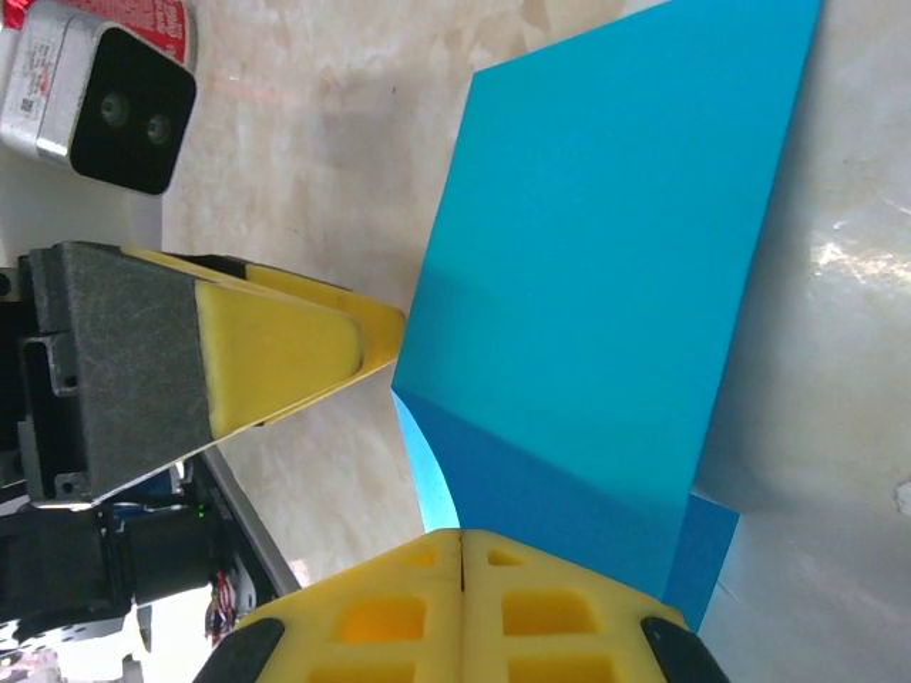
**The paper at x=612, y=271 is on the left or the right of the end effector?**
Right

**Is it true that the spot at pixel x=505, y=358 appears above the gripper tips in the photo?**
Yes

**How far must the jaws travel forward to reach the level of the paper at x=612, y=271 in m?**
~0.043 metres

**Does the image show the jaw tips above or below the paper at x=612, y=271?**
Below

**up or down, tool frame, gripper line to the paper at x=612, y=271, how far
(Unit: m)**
Up 0.036 metres

